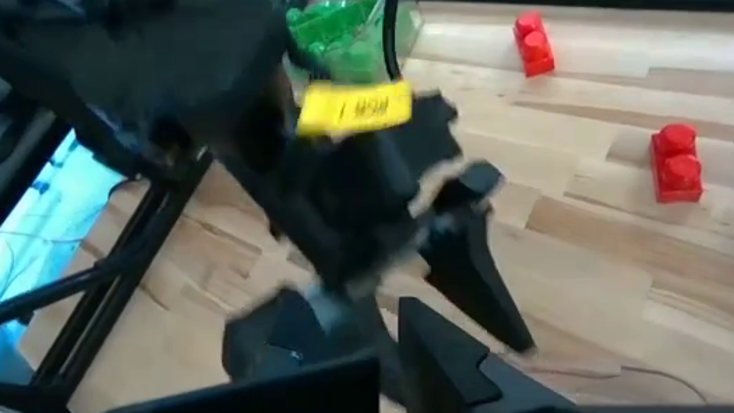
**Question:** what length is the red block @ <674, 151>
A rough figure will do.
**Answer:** around 66 mm

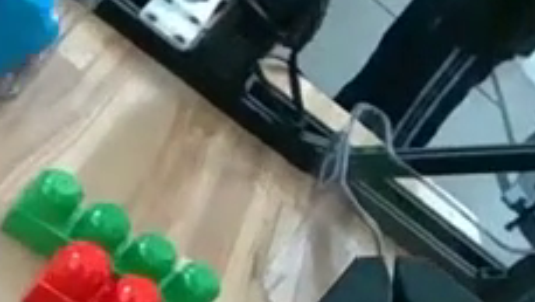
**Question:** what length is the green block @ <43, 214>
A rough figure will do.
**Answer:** around 46 mm

